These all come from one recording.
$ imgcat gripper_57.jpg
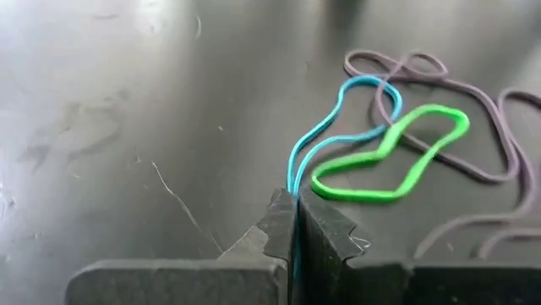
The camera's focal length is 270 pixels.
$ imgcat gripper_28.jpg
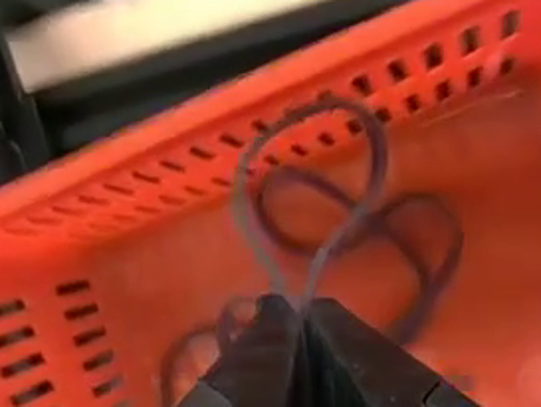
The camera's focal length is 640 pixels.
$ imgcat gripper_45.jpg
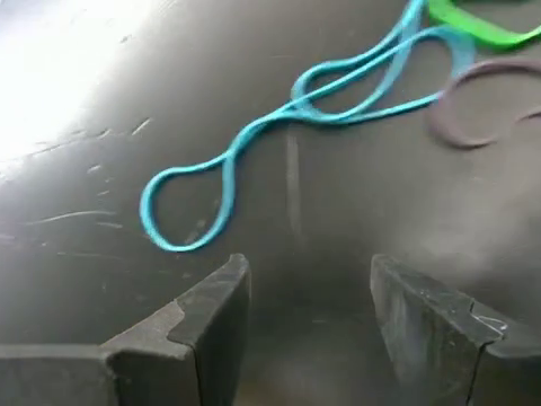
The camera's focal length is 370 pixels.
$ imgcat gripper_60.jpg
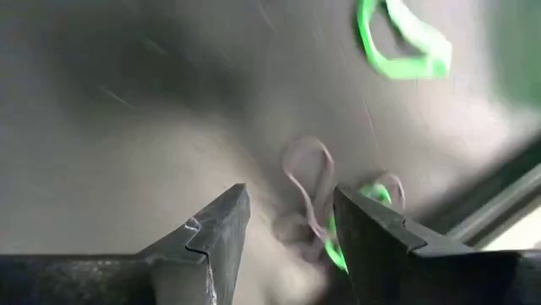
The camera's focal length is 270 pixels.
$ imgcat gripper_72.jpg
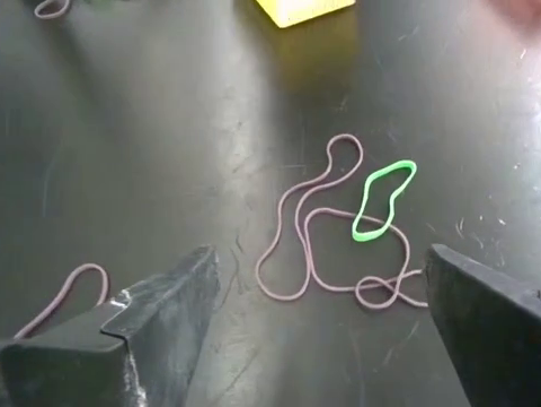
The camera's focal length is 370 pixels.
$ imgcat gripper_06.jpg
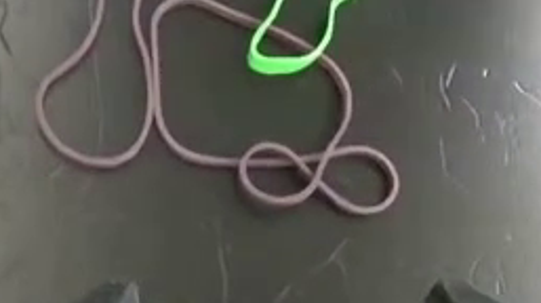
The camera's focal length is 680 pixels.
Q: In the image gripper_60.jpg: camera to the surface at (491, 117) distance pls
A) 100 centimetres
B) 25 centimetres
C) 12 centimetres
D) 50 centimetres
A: B
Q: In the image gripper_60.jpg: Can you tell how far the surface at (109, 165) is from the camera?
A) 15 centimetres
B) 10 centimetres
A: A
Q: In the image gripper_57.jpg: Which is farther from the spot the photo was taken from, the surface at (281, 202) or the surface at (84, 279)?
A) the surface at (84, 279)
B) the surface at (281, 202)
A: B
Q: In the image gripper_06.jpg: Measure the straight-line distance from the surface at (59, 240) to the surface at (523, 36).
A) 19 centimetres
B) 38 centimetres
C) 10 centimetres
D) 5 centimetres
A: A
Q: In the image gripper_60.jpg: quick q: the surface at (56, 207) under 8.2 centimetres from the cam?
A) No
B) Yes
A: A
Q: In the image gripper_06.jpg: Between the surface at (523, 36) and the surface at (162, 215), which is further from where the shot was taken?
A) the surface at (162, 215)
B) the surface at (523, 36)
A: B
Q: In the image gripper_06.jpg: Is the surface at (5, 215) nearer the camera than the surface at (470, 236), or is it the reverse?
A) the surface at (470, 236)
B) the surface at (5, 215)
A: B
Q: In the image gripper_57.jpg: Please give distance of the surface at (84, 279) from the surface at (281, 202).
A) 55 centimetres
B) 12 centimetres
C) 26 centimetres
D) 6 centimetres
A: D
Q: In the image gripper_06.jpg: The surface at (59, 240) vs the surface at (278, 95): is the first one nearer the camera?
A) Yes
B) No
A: A
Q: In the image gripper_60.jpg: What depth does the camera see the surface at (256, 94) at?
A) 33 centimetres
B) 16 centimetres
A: B
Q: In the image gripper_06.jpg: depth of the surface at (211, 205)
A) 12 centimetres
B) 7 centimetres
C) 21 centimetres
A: C
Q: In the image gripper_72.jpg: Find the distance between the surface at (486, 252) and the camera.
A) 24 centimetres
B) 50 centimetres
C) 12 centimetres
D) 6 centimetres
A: A
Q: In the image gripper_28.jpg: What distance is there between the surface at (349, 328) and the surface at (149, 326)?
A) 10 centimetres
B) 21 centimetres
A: A
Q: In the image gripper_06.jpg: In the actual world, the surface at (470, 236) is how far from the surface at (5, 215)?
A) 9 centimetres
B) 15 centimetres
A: B
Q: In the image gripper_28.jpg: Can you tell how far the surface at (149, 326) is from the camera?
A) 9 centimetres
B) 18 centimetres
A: B
